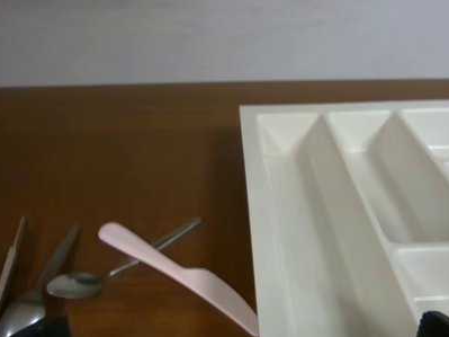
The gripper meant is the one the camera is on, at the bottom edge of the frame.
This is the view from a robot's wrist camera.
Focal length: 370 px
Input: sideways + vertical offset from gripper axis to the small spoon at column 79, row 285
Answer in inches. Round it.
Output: left 5 in, down 4 in
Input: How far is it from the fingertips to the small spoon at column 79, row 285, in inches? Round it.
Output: approx. 9 in
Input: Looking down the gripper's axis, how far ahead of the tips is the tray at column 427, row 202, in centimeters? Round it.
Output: approx. 23 cm
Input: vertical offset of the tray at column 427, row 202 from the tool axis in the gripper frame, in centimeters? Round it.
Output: down 7 cm
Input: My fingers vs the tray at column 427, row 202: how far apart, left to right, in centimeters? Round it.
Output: right 17 cm
